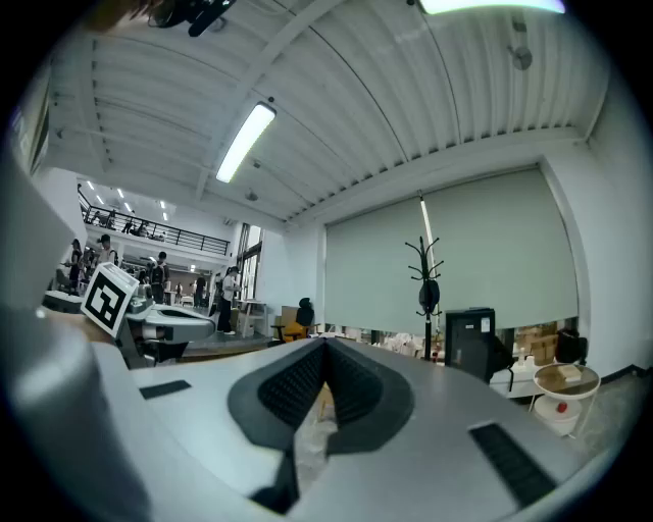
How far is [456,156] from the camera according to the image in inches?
52.82

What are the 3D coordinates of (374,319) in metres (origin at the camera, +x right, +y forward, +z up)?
(0.633, 2.023, -0.803)

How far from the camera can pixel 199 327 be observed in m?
0.170

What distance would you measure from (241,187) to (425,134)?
2830 mm

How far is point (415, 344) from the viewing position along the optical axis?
5.249ft

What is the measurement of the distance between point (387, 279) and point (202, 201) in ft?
11.205

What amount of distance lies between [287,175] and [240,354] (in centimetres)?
315.8

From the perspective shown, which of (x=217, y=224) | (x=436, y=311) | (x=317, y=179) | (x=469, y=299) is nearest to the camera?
(x=469, y=299)

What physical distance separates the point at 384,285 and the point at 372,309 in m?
0.369

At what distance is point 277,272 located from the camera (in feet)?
11.640

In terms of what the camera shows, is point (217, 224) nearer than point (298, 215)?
No

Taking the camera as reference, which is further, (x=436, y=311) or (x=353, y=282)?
(x=353, y=282)

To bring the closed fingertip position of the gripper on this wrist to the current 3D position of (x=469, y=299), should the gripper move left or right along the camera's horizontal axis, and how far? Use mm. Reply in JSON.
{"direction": "right", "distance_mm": 1540}

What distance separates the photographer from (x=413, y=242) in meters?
1.871

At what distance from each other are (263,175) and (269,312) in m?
2.929

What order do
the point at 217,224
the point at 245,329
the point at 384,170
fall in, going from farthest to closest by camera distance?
the point at 217,224 → the point at 245,329 → the point at 384,170

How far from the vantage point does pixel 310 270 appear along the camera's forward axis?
2.780m

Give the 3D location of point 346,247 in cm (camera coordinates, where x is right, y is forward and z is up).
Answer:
(28.9, 260.2, 25.4)

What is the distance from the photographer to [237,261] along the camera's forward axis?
6.925 metres

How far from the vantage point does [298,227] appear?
3.314 meters

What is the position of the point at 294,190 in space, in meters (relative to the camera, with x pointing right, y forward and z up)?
(-0.606, 2.477, 1.243)

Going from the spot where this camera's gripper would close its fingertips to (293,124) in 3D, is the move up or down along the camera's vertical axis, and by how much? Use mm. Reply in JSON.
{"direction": "up", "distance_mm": 1566}

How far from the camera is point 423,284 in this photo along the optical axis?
1264 millimetres

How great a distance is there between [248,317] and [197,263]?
19.809 ft

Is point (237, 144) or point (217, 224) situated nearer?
point (237, 144)

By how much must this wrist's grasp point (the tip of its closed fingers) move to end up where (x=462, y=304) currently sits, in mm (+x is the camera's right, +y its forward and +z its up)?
(1477, 1248, -414)

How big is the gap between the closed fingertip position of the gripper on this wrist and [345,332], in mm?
2973
